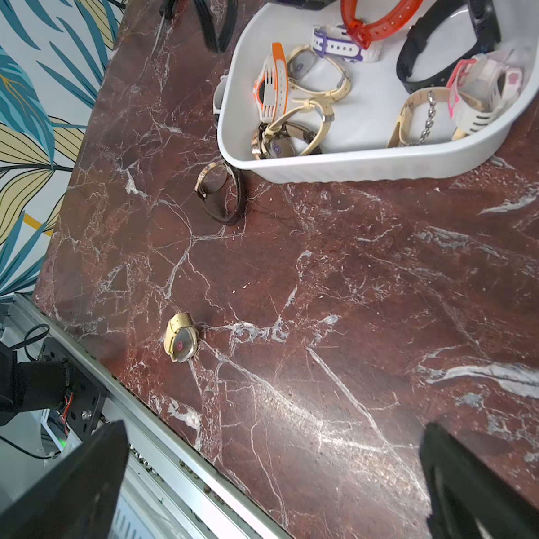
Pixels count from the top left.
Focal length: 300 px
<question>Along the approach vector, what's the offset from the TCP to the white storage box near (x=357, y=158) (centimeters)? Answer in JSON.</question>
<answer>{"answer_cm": 15.8}</answer>
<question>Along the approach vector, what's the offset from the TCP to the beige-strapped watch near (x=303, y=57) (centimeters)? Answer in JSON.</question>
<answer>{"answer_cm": 30.5}</answer>
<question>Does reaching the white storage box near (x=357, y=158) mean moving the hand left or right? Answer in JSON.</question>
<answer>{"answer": "right"}</answer>
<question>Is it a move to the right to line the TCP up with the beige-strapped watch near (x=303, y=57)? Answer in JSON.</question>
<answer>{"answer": true}</answer>
